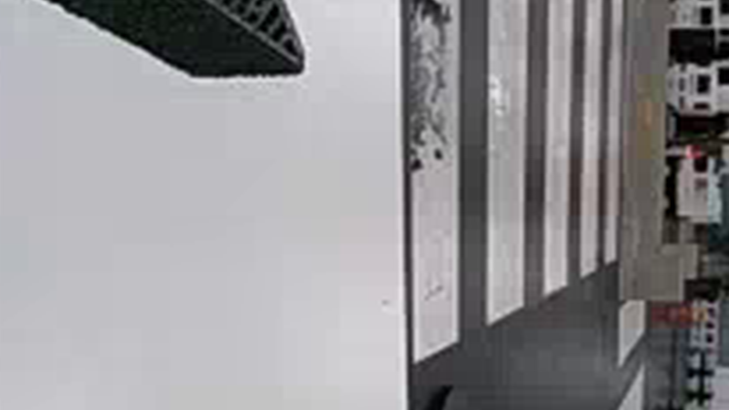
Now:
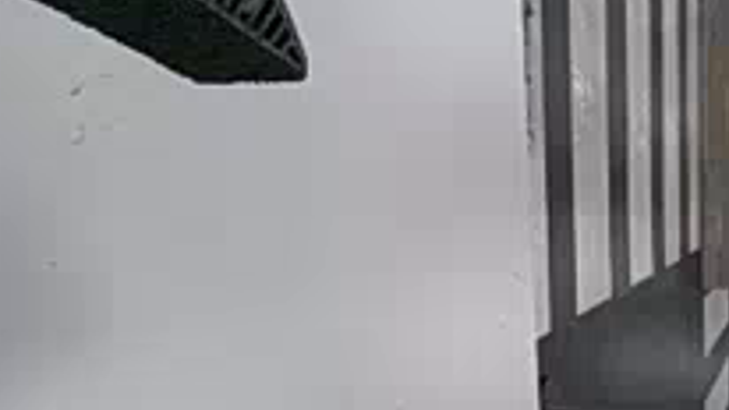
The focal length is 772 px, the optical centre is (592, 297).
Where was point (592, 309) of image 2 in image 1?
[505, 318]
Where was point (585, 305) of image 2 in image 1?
[497, 314]
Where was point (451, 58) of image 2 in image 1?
[313, 85]
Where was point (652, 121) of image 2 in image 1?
[572, 133]
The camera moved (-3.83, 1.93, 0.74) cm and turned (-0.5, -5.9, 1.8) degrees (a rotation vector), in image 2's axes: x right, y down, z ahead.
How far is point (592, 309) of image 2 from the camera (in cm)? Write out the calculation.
In image 1: (505, 318)
Lens distortion: small
Corrected for the turn = (505, 318) rotated by (0.5, 5.9, -1.8) degrees = (585, 313)
Parallax in x = 585 - 592 = -7 px, too small to triangulate
Estimated depth ≈ 346.3 cm
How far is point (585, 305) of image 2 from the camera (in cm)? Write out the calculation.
In image 1: (497, 314)
Lens distortion: small
Corrected for the turn = (497, 314) rotated by (0.5, 5.9, -1.8) degrees = (577, 309)
Parallax in x = 577 - 585 = -8 px, too small to triangulate
Estimated depth ≈ 333.5 cm
